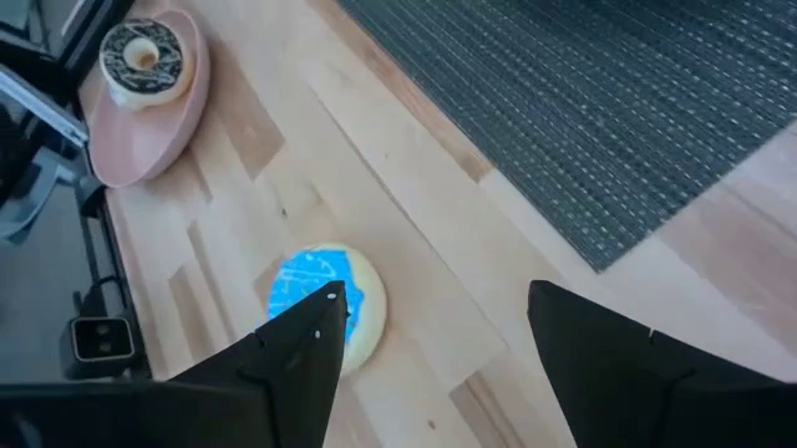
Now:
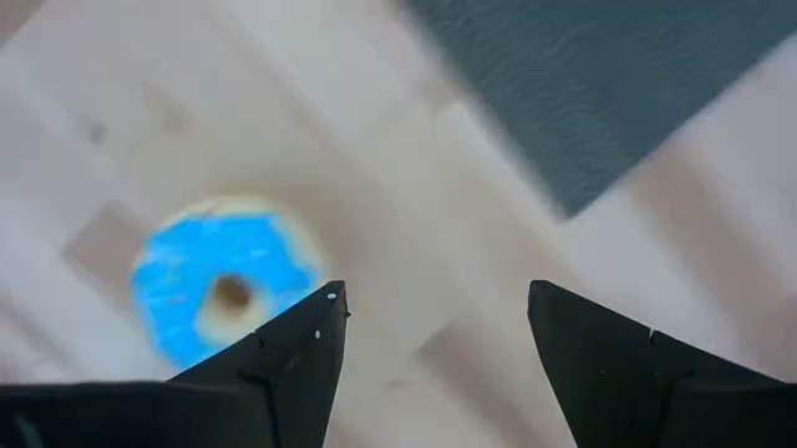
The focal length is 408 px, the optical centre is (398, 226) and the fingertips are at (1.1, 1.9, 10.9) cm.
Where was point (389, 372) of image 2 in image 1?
[425, 413]
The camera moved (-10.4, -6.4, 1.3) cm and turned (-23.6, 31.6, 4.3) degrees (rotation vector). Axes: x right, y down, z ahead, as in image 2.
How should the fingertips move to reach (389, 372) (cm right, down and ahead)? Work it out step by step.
Same point in image 1: (425, 413)
Lens distortion: small
With the camera's turn undone = (425, 413) rotated by (23.6, -31.6, -4.3) degrees = (198, 246)
Shift in x = 198 - 389 = -191 px
Pixels from centre = 198 - 398 = -200 px
Depth = (focal length · move right - pixels from centre · move ahead) / shift = (408 · (-10.4) - (-200) · 1.3) / (-191) = (-4243.2 - (-260)) / (-191) = -3983.2 / (-191) = 20.9 cm
Right of the camera = (x - centre x) · depth / focal length = (389 - 398) · 20.9 / 408 = -0.5 cm
Down from the camera = (y - centre y) · depth / focal length = (372 - 226) · 20.9 / 408 = 7.5 cm
Offset = (right, down, depth) - fingertips = (-0.5, 7.5, 20.9) - (1.1, 1.9, 10.9) = (-1.6, 5.6, 10.0) cm
Is that point where the fingertips would close? no
